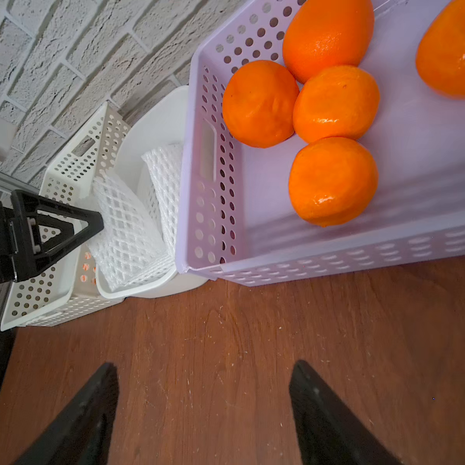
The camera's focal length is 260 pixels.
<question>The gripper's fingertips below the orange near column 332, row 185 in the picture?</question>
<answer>Yes.</answer>
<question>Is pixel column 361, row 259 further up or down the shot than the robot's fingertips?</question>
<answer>Up.</answer>
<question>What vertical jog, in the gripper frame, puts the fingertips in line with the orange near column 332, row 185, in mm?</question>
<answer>Up 33 millimetres.</answer>
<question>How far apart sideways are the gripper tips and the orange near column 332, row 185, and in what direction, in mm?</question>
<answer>Right 86 millimetres.</answer>
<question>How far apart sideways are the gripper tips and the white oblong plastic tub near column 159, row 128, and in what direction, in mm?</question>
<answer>Left 69 millimetres.</answer>
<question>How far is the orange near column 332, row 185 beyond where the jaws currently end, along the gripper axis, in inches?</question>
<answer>4.3 inches.</answer>
